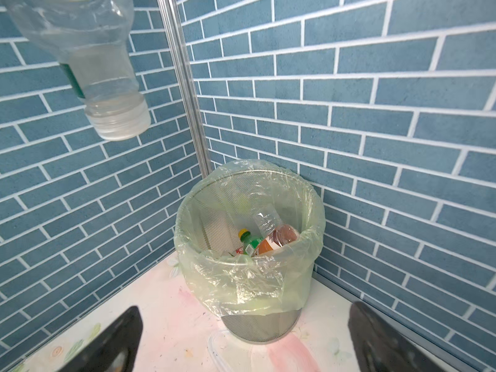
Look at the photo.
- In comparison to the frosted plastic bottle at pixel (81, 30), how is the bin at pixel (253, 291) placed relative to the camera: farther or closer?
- Farther
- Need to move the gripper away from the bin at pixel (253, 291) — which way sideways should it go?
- Left
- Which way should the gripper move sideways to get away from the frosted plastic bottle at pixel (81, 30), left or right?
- Right
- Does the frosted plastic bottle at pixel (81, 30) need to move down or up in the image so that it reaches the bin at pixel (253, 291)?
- Down
